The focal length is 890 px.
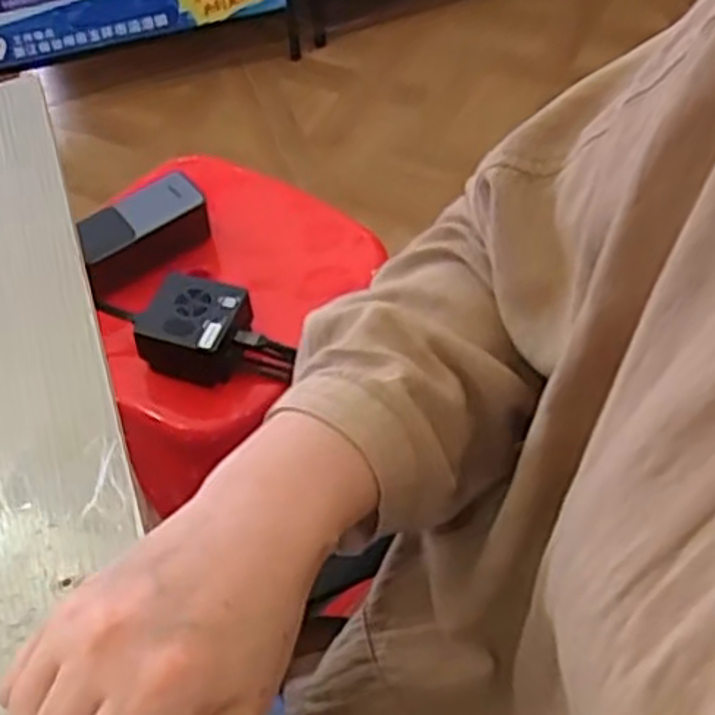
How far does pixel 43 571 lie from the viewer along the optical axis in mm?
327

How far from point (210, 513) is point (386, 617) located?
0.160 meters

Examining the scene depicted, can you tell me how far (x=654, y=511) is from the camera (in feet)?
0.841

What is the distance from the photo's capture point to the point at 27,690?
10.34 inches

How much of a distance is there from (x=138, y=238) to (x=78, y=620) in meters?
0.549

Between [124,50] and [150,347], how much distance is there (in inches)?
47.58

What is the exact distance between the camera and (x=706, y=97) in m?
0.280

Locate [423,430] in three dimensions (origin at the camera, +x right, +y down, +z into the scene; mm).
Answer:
(24, 29, 357)

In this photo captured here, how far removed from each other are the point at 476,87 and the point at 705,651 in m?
1.568

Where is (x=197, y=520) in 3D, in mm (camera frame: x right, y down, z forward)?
(-55, 56, 300)

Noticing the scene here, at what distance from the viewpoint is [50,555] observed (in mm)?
331

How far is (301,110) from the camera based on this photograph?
1.692m

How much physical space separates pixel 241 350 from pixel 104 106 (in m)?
1.155

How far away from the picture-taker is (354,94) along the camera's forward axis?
170.7cm

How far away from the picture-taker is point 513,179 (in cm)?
38.0

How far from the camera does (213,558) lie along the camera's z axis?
284 mm

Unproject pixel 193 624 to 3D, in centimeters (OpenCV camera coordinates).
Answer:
(-4.9, 8.0, 25.8)

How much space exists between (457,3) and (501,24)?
0.168 meters
